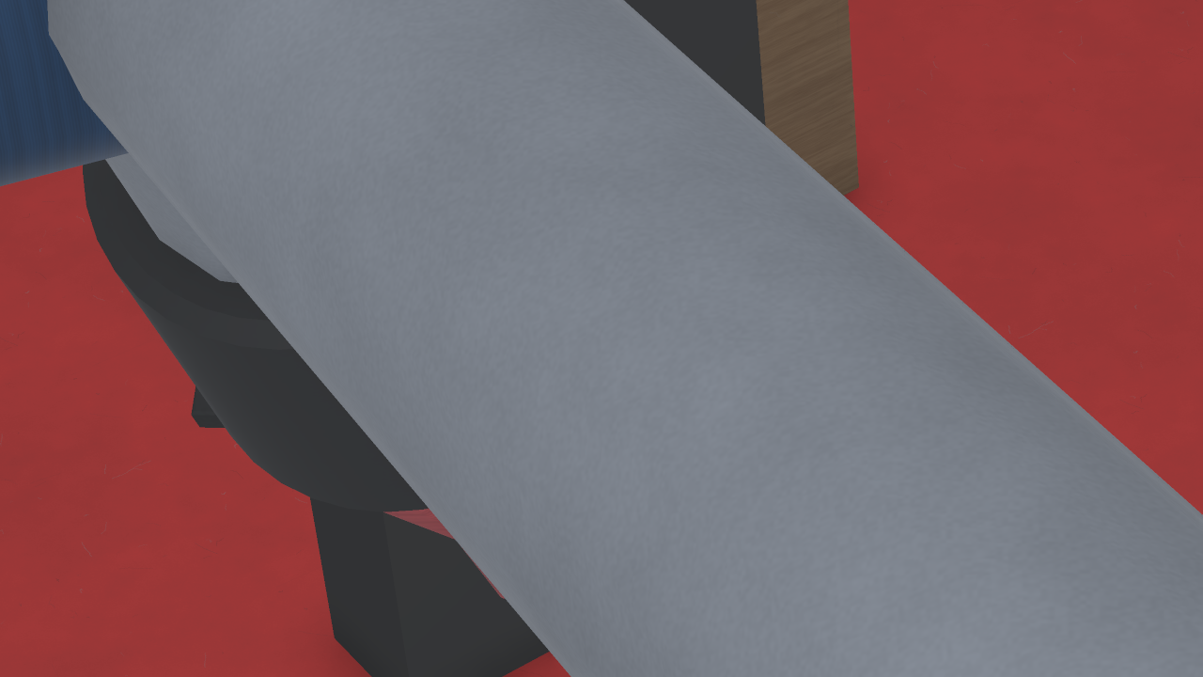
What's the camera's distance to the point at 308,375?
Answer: 59.7 centimeters.
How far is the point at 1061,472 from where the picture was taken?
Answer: 37.2 centimeters.
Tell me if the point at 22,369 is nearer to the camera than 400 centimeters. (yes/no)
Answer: Yes.
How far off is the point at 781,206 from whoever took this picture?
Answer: 41.3 centimeters.
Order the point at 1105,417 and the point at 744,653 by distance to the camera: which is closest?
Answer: The point at 744,653.
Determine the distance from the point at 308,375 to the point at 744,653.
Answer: 23.3 centimeters.
